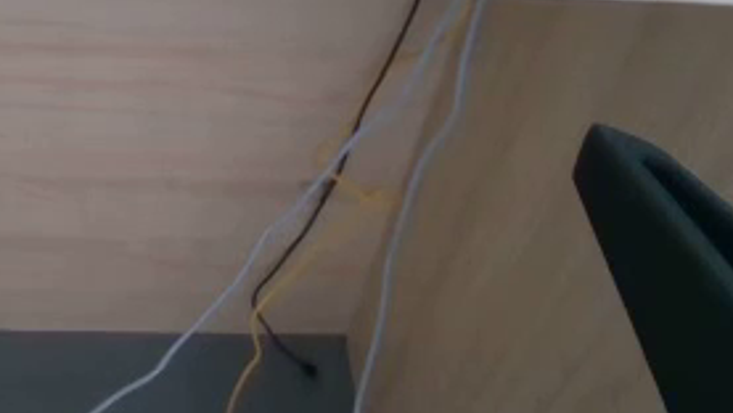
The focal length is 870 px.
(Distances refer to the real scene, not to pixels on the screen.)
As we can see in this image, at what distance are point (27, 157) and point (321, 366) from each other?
52.4 cm

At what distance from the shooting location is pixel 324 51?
924 mm

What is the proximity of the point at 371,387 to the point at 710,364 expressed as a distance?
1102 millimetres

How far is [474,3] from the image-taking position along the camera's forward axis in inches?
34.80

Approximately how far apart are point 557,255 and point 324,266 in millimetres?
492

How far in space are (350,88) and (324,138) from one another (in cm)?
7.9

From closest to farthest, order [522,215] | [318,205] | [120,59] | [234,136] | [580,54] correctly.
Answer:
[580,54] → [522,215] → [120,59] → [234,136] → [318,205]

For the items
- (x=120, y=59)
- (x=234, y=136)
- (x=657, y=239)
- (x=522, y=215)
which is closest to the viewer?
(x=657, y=239)

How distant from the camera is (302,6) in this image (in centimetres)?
88.0

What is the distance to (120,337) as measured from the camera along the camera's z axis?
1.205 m

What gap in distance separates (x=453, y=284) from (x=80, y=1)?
476mm

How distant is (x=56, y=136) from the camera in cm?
94.7

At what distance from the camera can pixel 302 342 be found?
128.0 centimetres

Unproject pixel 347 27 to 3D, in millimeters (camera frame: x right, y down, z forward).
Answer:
(-24, -181, 909)

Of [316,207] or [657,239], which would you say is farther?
[316,207]

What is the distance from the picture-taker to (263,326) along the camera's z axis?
1263 mm

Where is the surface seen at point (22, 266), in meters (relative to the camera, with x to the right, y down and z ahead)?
(-0.458, 0.082, 1.103)

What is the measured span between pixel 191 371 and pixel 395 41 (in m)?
0.556

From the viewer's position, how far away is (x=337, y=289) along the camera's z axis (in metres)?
1.232

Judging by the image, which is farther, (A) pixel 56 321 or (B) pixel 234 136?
(A) pixel 56 321

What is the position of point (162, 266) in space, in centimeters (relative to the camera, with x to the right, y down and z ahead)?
(-27.6, 8.2, 114.6)

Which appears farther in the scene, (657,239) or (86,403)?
(86,403)

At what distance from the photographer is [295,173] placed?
1.054 metres
